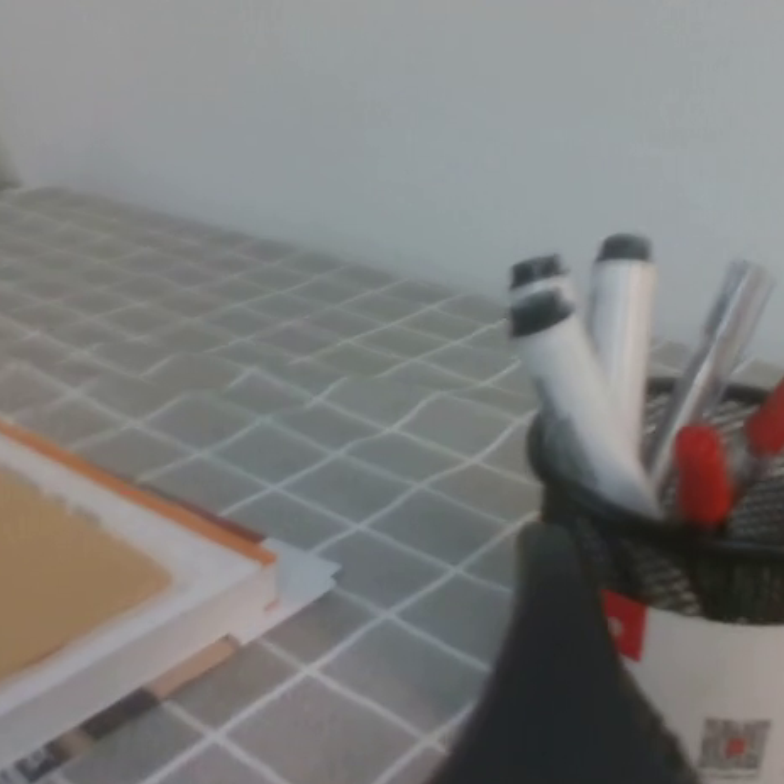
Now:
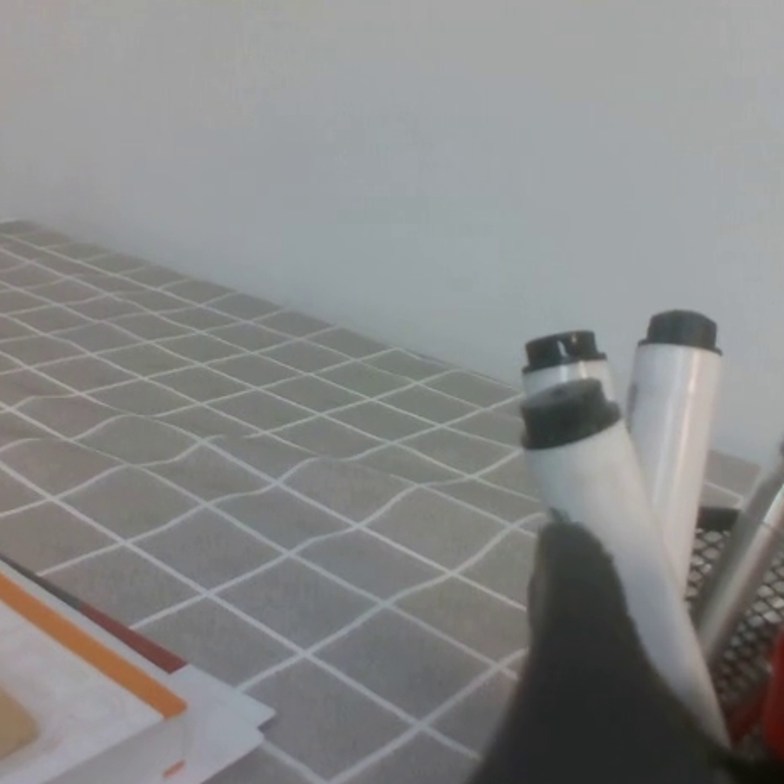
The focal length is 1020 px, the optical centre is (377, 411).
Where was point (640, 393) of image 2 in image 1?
[597, 298]
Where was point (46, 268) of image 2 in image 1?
[84, 228]
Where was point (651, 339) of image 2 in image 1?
[603, 257]
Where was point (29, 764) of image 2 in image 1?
[171, 601]
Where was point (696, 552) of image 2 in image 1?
[649, 412]
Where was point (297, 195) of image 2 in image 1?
[308, 145]
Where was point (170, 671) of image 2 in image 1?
[256, 541]
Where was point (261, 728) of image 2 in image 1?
[333, 577]
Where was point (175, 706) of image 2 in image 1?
[270, 558]
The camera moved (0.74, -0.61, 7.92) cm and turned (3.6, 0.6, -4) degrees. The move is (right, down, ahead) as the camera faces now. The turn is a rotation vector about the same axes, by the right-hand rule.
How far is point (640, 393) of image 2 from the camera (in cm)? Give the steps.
Same point in image 1: (597, 298)
Lens distortion: small
With the camera's turn undone = (597, 298) rotated by (-3.6, -0.6, 4) degrees = (590, 378)
Disparity in x = 590 − 640 = -50 px
Pixels from centre = 590 − 377 = 213 px
Depth = (focal length × move right − pixels from centre × move ahead) ÷ disparity = (1020 × 0.74 − 213 × 7.92) ÷ (-50) = (754.8 − 1686.96) ÷ (-50) = -932.16 ÷ (-50) = 18.6 cm
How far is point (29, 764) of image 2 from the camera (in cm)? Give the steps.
Same point in image 1: (171, 601)
Lens distortion: small
With the camera's turn undone = (171, 601) rotated by (-3.6, -0.6, 4) degrees = (142, 653)
Disparity in x = 142 − 29 = 113 px
Pixels from centre = 142 − 377 = -235 px
Depth = (focal length × move right − pixels from centre × move ahead) ÷ disparity = (1020 × 0.74 − (-235) × 7.92) ÷ 113 = (754.8 − (-1861.2)) ÷ 113 = 2616 ÷ 113 = 23.2 cm
